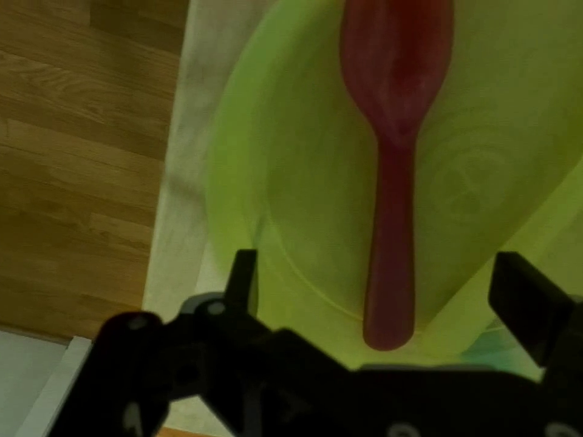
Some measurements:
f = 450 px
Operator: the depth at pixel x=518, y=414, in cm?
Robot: 8.1 centimetres
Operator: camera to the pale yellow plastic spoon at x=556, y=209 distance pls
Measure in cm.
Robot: 16.0 centimetres
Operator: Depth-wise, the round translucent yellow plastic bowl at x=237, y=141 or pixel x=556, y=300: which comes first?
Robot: Pixel x=556, y=300
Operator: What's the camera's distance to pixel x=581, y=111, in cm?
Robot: 14.7 centimetres
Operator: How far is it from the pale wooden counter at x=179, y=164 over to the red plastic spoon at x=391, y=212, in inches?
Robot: 3.1 inches
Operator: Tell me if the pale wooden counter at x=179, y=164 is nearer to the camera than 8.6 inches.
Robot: Yes
